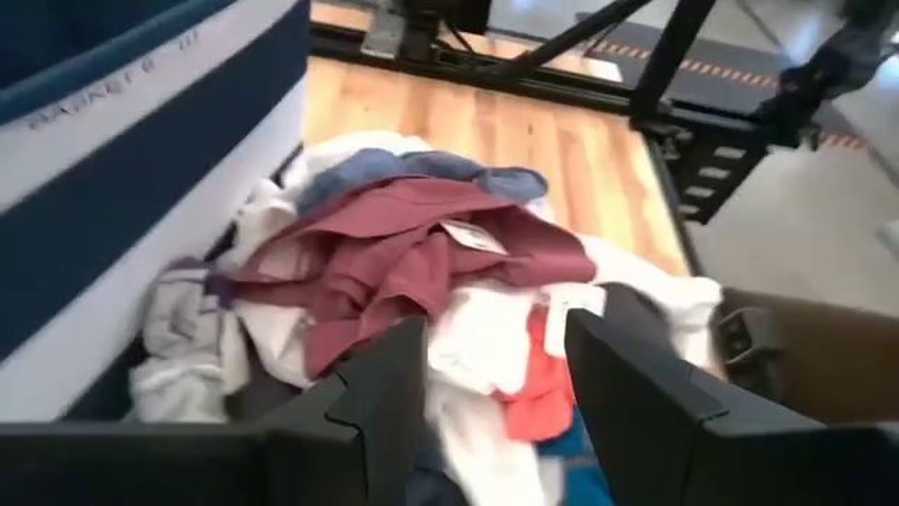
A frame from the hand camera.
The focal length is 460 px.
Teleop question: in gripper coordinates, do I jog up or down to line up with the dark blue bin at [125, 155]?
up

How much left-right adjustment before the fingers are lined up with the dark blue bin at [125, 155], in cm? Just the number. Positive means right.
-15.8

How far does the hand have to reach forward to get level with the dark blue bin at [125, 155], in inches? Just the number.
4.3

